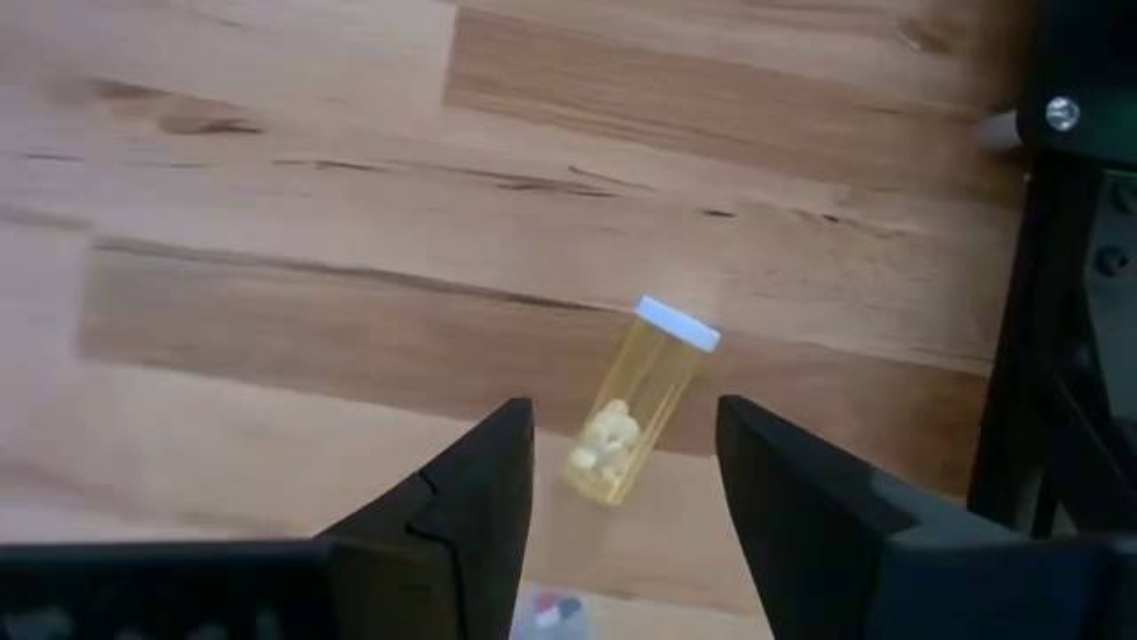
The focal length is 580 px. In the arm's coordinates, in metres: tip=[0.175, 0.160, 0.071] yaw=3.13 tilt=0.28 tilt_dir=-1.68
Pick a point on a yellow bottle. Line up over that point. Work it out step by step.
Yellow bottle: pixel (668, 340)
Going straight down, the gripper lands at: (603, 354)
Gap right in the picture ≈ 0.022 m
Gap up in the picture ≈ 0.004 m
Picture right, in the arm's axes = (cos(yaw), sin(yaw)) = (cos(3.13), sin(3.13)) = (-1.000, 0.012)
Picture up, in the arm's axes = (-sin(yaw), cos(yaw)) = (-0.012, -1.000)
Move = gap right × picture right + gap up × picture up = 0.022 × (-1.000, 0.012) + 0.004 × (-0.012, -1.000) = (-0.022, -0.004) m
Goal = tip + move = (0.175, 0.160) + (-0.022, -0.004) = (0.153, 0.156) m
Length of the move = √((-0.022)² + (-0.004)²) = 0.022 m
Lined up before moving (within 0.02 m)? 0.022 ≥ 0.02, so no
